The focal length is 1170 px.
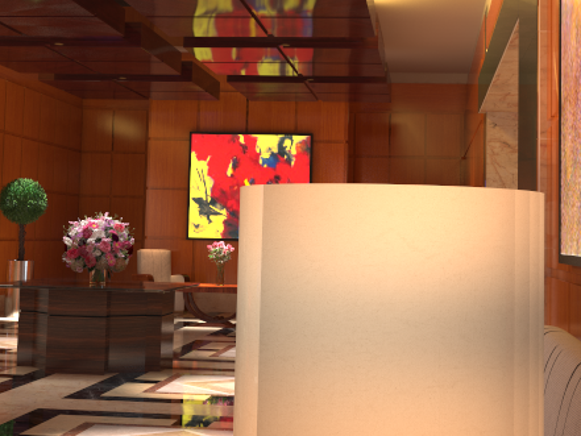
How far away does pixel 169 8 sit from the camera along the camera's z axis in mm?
10621

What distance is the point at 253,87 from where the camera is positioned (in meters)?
16.2

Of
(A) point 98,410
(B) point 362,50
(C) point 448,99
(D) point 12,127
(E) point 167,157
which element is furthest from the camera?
(C) point 448,99

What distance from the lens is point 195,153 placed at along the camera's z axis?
18.8m

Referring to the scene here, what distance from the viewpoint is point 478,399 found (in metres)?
1.15

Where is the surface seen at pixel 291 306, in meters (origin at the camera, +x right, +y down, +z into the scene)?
(0.00, 0.09, 1.17)

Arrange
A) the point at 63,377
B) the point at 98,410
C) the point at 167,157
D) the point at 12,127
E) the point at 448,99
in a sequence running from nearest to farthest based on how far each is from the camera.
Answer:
the point at 98,410 → the point at 63,377 → the point at 12,127 → the point at 167,157 → the point at 448,99

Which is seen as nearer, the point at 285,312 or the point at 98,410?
the point at 285,312

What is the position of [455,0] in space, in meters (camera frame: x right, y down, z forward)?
(2.04, -2.69, 14.29)

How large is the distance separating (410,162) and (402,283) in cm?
1960

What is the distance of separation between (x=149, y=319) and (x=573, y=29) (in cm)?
638

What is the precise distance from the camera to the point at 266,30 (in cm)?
1184

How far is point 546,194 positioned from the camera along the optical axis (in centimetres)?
641

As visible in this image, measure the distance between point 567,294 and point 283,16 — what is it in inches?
237

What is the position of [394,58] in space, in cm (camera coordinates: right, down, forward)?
(171, -262, 1906)

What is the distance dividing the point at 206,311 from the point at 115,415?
35.6 feet

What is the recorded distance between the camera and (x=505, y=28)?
9.08 meters

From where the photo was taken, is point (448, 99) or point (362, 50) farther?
point (448, 99)

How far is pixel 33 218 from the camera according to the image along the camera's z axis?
16.6 m

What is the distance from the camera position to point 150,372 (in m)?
10.4

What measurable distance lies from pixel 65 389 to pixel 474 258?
27.4 feet

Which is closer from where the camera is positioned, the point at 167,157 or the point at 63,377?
the point at 63,377

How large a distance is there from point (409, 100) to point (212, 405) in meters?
12.9
